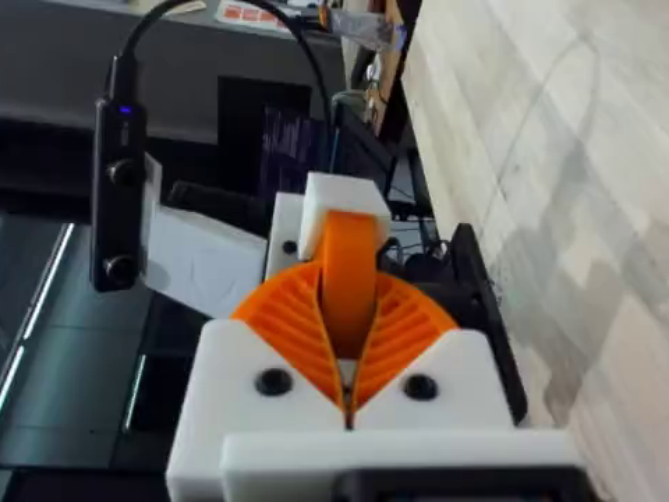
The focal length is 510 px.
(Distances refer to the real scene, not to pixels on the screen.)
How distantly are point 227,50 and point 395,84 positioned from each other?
199.4 centimetres

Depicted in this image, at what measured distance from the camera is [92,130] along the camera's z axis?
3.258m

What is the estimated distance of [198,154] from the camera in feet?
11.287

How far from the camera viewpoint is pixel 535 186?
0.381m

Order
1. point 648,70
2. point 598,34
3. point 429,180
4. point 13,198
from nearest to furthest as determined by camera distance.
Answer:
point 648,70, point 598,34, point 429,180, point 13,198

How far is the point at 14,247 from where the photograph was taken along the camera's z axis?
11.813 feet

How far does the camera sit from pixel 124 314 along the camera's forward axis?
398.2 centimetres

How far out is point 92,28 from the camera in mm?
2888

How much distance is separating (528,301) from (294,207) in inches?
8.06

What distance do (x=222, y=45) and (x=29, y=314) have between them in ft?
7.313

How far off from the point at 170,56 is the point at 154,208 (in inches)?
120.14

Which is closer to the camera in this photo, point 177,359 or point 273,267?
point 273,267

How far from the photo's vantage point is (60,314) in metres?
3.802

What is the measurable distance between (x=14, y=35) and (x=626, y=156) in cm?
346.8

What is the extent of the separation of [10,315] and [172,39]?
212.0 cm

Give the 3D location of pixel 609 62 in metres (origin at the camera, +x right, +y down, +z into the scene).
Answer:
(0.168, -0.115, 0.309)

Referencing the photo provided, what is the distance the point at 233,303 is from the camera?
31.0 cm

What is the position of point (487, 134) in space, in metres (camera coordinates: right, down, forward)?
(0.144, -0.110, 0.479)

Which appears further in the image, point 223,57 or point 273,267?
point 223,57

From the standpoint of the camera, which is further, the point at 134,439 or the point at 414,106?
the point at 134,439

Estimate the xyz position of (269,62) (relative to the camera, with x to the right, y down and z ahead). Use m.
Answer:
(-0.393, -1.149, 3.081)

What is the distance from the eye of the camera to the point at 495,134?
46.1 cm

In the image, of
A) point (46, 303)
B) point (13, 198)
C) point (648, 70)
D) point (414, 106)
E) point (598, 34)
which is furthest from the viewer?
point (46, 303)
